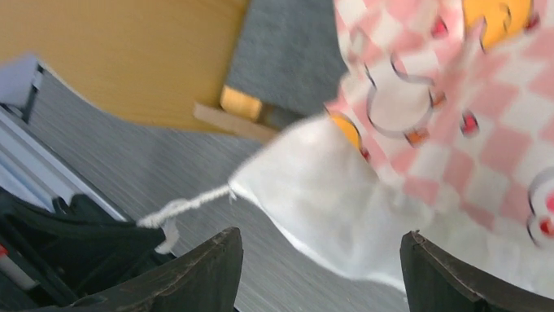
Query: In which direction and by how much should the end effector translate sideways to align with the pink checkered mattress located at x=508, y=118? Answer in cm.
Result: right 7.2 cm
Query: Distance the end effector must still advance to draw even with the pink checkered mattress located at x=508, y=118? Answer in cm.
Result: 2.6 cm
